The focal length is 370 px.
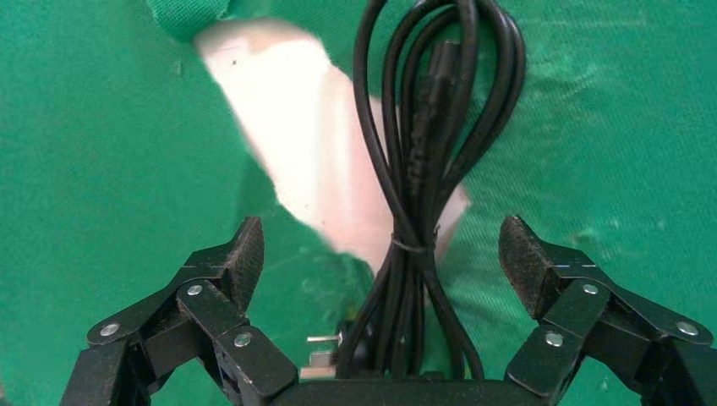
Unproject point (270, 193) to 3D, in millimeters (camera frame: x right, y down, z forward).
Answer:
(-53, -8, 219)

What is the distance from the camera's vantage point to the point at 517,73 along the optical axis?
0.525 ft

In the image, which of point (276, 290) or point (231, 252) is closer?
point (231, 252)

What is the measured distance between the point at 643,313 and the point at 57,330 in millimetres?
419

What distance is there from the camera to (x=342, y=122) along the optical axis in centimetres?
19.4

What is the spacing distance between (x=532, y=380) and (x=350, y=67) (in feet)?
0.513

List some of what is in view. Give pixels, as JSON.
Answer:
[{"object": "power cord", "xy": [424, 161]}]

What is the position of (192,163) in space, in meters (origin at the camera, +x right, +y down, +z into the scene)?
(-0.103, -0.027, 0.226)

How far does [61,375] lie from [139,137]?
0.271 meters

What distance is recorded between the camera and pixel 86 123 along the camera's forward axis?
239mm

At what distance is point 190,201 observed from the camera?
0.775 ft

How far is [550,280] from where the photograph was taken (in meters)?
0.117

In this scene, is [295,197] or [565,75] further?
[295,197]

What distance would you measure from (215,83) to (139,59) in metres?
0.052

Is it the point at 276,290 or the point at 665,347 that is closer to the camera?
the point at 665,347

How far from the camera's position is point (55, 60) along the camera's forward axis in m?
0.231

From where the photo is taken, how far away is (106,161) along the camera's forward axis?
0.245 m

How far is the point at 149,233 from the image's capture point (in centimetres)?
25.5
